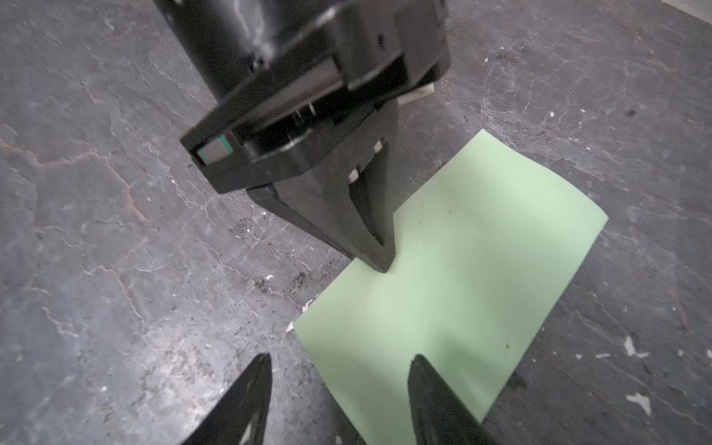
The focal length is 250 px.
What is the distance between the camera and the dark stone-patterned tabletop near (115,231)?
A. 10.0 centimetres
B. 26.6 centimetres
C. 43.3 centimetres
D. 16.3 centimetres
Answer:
D
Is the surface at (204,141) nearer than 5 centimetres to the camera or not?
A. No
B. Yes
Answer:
A
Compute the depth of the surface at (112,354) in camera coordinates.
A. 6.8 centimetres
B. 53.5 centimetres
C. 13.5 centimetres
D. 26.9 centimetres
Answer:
C
